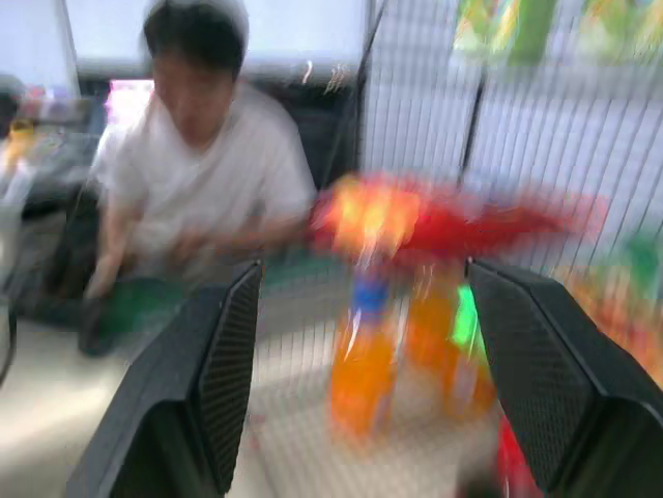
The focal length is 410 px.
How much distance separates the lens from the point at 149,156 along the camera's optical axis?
883mm

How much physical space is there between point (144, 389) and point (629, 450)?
0.071 m

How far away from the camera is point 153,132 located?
877 millimetres

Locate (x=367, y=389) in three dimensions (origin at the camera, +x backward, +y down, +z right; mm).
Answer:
(-361, 127, 34)

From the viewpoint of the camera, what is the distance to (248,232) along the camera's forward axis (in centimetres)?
92.8

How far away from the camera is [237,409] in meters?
0.075

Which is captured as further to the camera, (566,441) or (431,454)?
(431,454)

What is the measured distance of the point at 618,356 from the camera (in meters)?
0.063

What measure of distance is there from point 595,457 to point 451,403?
390 mm

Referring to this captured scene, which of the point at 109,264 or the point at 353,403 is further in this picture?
the point at 109,264

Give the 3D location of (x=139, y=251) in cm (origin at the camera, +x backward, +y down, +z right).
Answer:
(-90.4, 1.1, -42.4)

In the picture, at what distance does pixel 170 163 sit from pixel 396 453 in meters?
0.751

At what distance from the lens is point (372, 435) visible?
38.3 centimetres

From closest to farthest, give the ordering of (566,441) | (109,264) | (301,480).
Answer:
(566,441), (301,480), (109,264)

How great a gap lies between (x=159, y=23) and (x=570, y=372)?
0.901 meters

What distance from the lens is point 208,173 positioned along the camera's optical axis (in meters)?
0.898

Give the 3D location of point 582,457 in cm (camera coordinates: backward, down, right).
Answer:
(-6.2, 3.3, 3.9)

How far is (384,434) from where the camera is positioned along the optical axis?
1.328ft

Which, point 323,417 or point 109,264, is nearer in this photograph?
point 323,417

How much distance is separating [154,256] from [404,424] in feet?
2.289

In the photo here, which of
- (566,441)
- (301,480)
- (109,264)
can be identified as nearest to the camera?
(566,441)

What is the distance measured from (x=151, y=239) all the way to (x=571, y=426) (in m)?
0.951

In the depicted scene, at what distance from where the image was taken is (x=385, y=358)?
35.2cm
